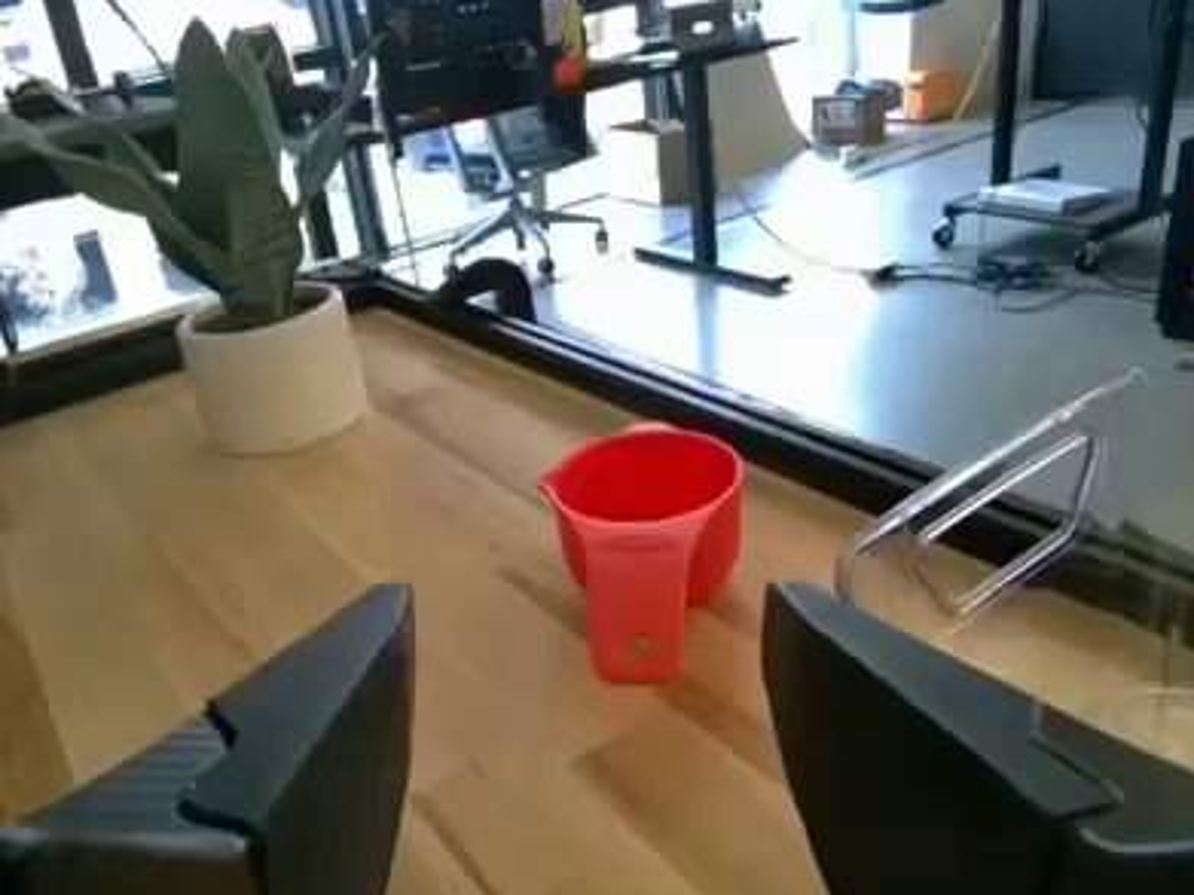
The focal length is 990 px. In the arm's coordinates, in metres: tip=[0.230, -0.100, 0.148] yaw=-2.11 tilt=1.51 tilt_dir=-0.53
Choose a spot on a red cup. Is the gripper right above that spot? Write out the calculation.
Red cup: pixel (642, 539)
Spot straight below the gripper: below the image
Offset right in the image ≈ 0.021 m
Offset up in the image ≈ 0.213 m
Image right, in the arm's axes = (cos(yaw), sin(yaw)) = (cos(-2.11), sin(-2.11)) = (-0.513, -0.858)
Image up, in the arm's axes = (-sin(yaw), cos(yaw)) = (0.858, -0.513)
Move = offset right * image right + offset up * image up = 0.021 * (-0.513, -0.858) + 0.213 * (0.858, -0.513) = (0.172, -0.127) m
Goal = tip + move = (0.230, -0.100) + (0.172, -0.127) = (0.402, -0.227) m
Length of the move = sqrt(0.172^2 + (-0.127)^2) = 0.214 m
Lined up (within 0.02 m)? 0.214 >= 0.02, so no
